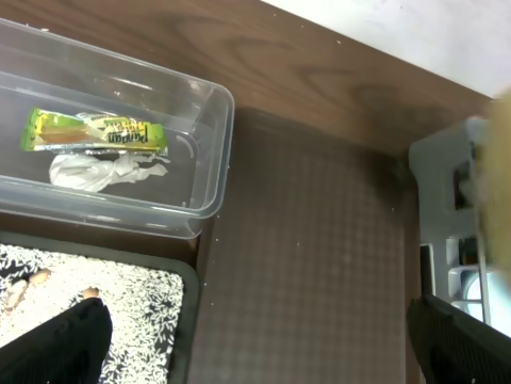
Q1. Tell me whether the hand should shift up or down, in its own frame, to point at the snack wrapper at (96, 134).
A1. Down.

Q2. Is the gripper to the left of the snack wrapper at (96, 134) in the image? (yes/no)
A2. No.

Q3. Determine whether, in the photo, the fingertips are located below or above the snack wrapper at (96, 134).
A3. Below.

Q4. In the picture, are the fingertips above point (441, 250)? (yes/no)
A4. No.

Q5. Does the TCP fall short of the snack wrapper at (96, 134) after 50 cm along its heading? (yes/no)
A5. No.

